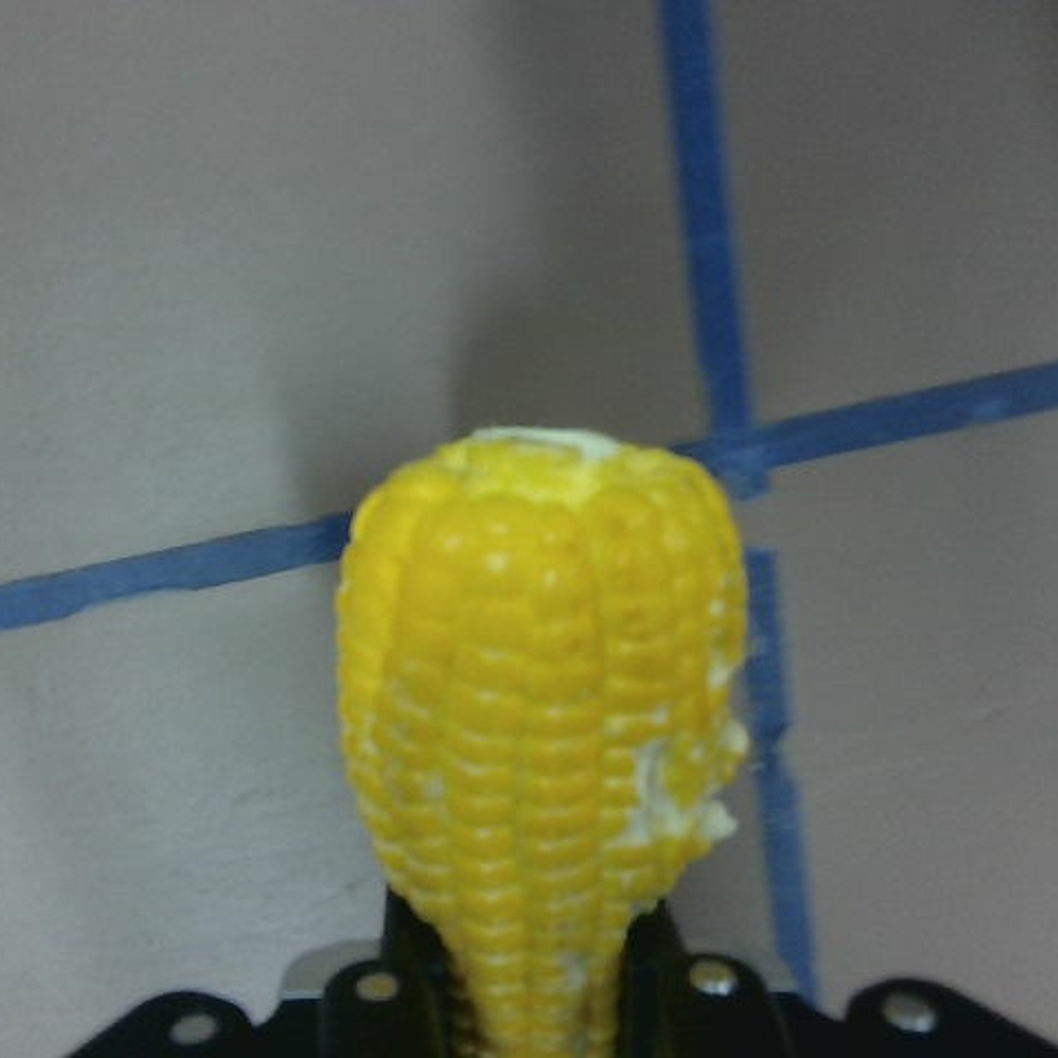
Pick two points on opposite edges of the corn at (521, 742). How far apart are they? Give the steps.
Physical size: about 5.5 cm
Endpoints: (339, 745), (747, 740)
Size in pixels = sqrt((747 - 339)^2 + (745 - 740)^2) = 408 px
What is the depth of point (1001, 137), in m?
0.20
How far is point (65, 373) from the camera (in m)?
0.20
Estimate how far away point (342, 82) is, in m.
0.19
